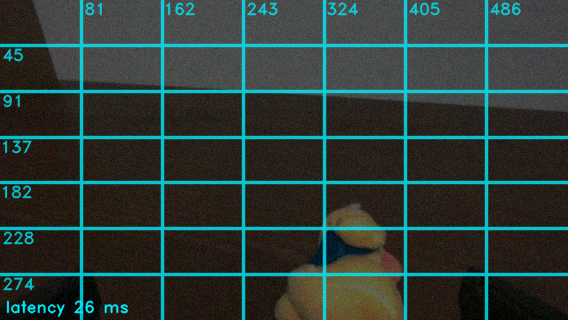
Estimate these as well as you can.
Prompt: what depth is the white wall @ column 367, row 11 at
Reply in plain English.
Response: About 526 mm from the camera.

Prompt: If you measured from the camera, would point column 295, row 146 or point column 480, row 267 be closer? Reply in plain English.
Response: That's point column 480, row 267.

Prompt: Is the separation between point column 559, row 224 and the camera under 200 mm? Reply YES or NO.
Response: NO.

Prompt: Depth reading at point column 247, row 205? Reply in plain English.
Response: About 389 mm.

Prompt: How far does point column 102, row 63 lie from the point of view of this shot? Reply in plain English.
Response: About 641 mm.

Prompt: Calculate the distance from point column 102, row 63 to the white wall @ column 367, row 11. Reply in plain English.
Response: Best guess: 438 mm.

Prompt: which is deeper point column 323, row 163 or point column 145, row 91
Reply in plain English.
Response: It's point column 145, row 91.

